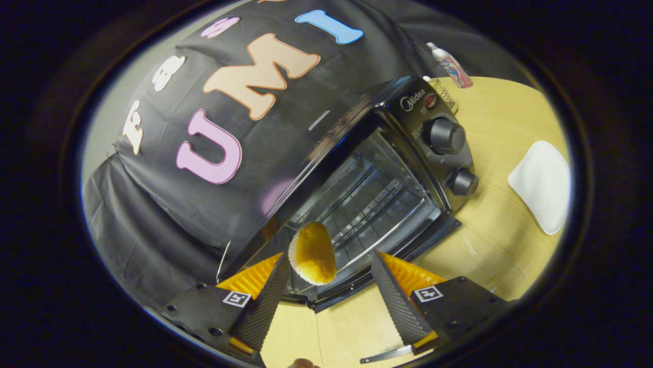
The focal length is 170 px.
At what distance from the camera does the black toaster oven located at [408, 110] appear (cm)? 9.6 cm
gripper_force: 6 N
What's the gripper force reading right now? The gripper force reads 6 N.
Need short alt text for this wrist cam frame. Fisheye view of a gripper with black and orange fingers in front of a black Midea toaster oven, with colourful letters on dark fabric behind.
How far off is point [257, 273] from whoever took this picture (cm)? 9.7 cm
What depth does the camera see point [389, 104] at (cm)? 9.2 cm
So how far away from us is point [465, 232] in this picture (cm)? 16.1 cm
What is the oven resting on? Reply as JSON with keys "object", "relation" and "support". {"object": "oven", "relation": "on", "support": "light wooden table"}
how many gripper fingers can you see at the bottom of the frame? There are two gripper fingers in view.
